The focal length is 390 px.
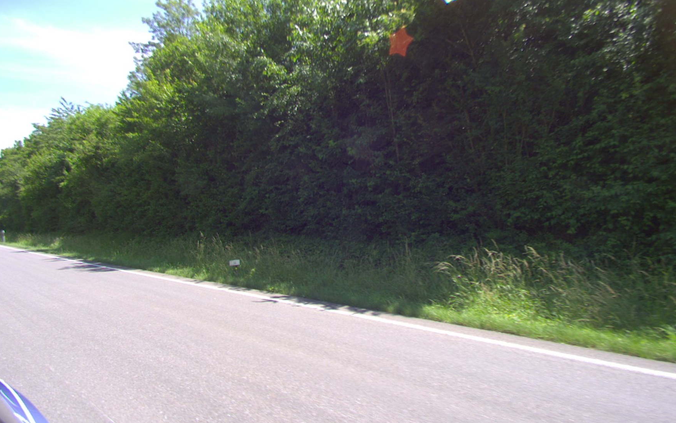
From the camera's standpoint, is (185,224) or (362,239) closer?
(362,239)

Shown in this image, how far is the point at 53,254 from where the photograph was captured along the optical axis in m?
20.8

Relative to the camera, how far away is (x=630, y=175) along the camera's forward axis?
8.29 metres

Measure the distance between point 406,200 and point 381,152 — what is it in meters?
2.64

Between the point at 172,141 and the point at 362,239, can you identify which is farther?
the point at 172,141

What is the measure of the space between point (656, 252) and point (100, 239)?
3018 centimetres

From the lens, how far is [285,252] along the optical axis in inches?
547

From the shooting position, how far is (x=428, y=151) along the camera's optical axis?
10.9 m

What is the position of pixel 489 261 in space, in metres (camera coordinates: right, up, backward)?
(3.59, -1.16, -9.22)

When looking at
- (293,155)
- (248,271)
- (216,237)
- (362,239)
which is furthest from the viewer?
(216,237)

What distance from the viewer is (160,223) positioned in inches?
847

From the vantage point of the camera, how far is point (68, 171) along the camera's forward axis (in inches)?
1418

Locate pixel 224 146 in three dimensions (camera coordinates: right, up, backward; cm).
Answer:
(-497, 277, -1689)

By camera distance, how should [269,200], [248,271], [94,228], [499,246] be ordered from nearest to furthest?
[499,246] < [248,271] < [269,200] < [94,228]

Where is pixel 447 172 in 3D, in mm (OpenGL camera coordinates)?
(3229, 1128, -11488)

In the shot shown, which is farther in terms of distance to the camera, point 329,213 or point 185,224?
point 185,224

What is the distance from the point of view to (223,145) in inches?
682

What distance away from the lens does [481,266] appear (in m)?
9.09

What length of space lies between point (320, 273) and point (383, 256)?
74.5 inches

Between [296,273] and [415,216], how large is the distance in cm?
388

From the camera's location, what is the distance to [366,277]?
35.0 ft

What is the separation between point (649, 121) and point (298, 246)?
10.2 metres

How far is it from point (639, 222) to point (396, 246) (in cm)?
588
